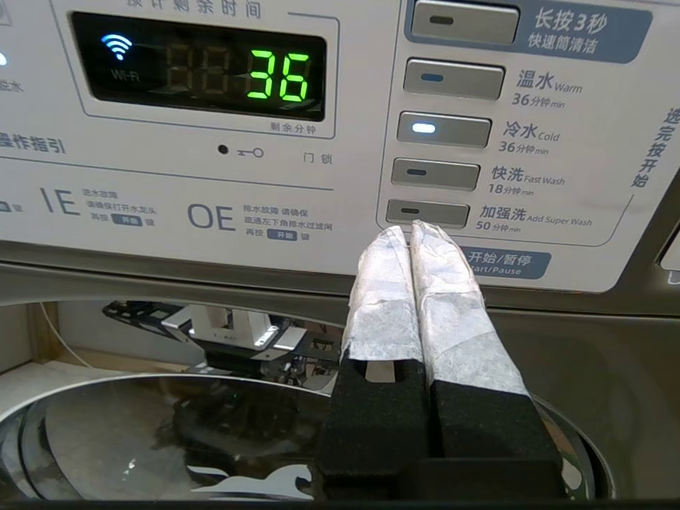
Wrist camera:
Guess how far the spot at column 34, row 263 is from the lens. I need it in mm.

approx. 174 millimetres

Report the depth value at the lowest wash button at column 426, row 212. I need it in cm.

approx. 14.5 centimetres

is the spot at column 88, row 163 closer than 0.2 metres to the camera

yes

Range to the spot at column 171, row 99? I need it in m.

approx. 0.130 metres

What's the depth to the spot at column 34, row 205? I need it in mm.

approx. 158 millimetres

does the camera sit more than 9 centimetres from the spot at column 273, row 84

yes

